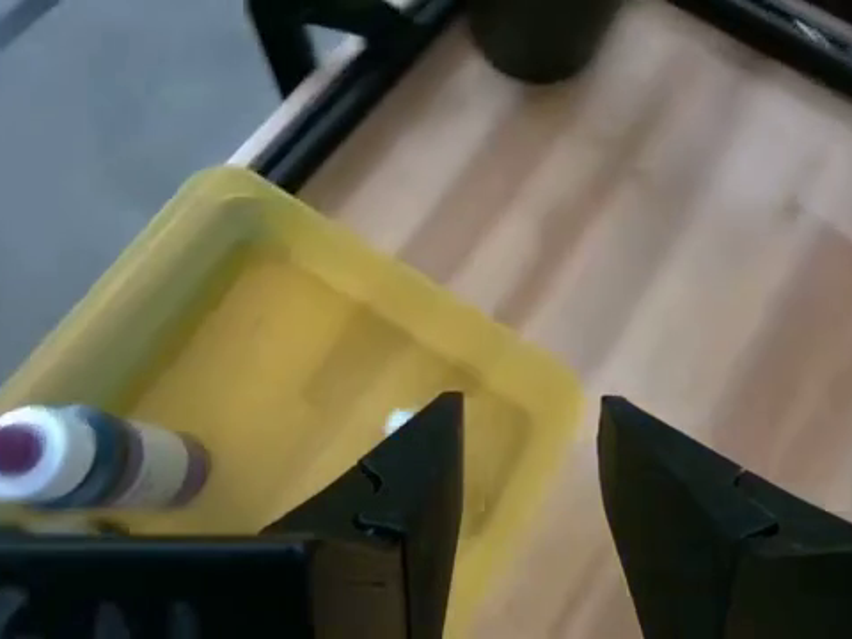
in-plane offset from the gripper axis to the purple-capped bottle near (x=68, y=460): Left by 138 mm / down by 43 mm.
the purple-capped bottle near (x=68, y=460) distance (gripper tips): 154 mm.
